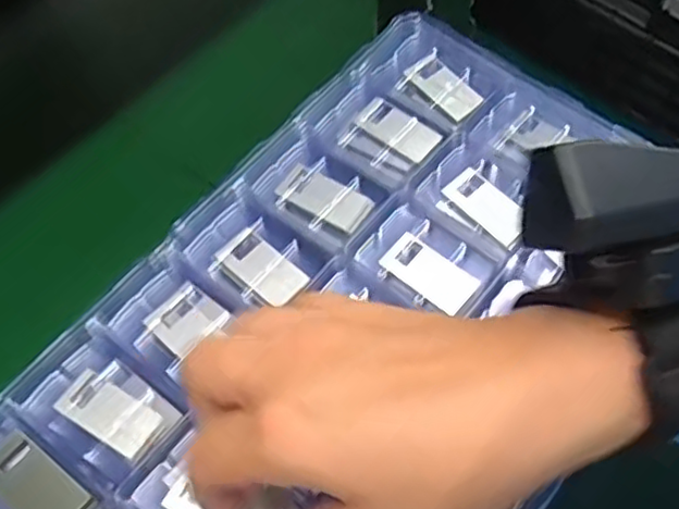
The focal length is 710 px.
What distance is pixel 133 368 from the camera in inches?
12.45

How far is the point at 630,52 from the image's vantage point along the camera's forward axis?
483 mm

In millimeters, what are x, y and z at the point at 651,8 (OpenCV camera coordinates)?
(203, -159, 463)

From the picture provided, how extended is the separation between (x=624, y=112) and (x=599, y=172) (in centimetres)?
37.6

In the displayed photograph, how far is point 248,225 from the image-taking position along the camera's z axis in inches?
13.96

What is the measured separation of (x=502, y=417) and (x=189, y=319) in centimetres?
17.8

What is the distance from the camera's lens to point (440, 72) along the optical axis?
0.40 metres

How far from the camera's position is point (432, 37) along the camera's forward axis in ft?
1.31

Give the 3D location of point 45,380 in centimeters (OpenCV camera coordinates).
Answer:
(-12.5, 5.5, 31.3)

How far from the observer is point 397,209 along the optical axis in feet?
1.13

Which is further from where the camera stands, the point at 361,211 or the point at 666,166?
the point at 361,211

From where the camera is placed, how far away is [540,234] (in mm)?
198

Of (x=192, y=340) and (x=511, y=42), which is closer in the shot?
(x=192, y=340)

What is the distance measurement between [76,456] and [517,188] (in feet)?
0.77

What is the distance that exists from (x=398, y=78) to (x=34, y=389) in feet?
0.79

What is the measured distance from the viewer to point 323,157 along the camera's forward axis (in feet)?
1.21

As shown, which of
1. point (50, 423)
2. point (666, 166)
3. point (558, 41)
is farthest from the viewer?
point (558, 41)

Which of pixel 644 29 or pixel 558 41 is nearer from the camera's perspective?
pixel 644 29

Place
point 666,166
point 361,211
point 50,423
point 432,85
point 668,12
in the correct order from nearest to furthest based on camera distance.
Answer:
1. point 666,166
2. point 50,423
3. point 361,211
4. point 432,85
5. point 668,12

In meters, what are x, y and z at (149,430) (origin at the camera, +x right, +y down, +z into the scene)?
(-0.079, 0.074, 0.301)

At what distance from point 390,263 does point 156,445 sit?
0.429 feet

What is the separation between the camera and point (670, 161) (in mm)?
193
